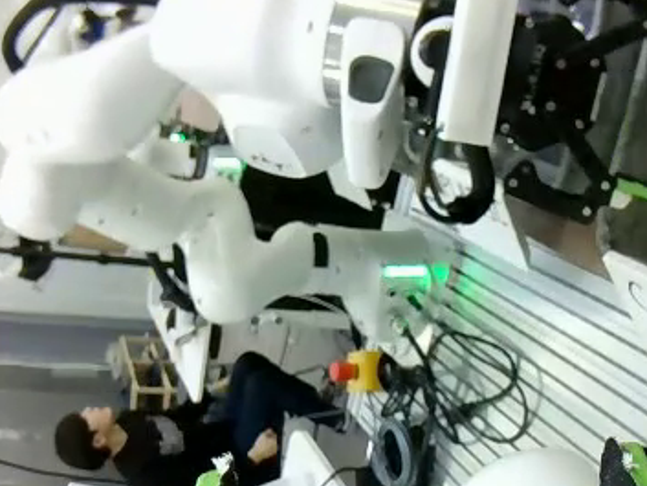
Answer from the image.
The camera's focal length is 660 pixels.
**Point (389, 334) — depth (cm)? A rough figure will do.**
~113 centimeters

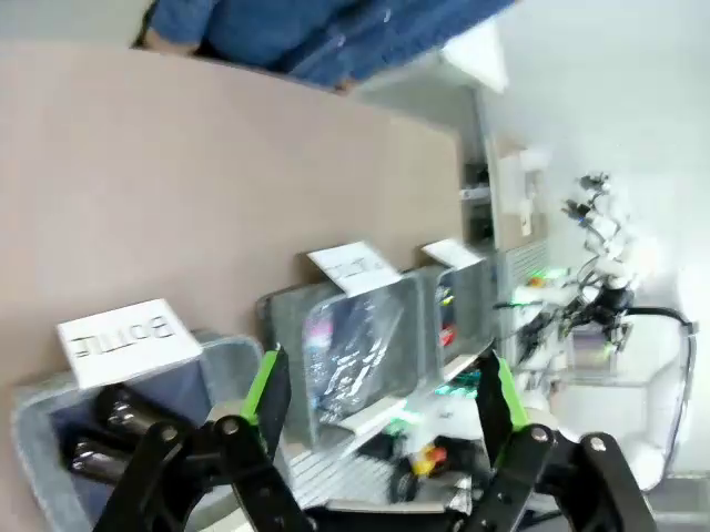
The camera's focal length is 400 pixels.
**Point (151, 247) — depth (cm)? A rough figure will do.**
~43 centimeters

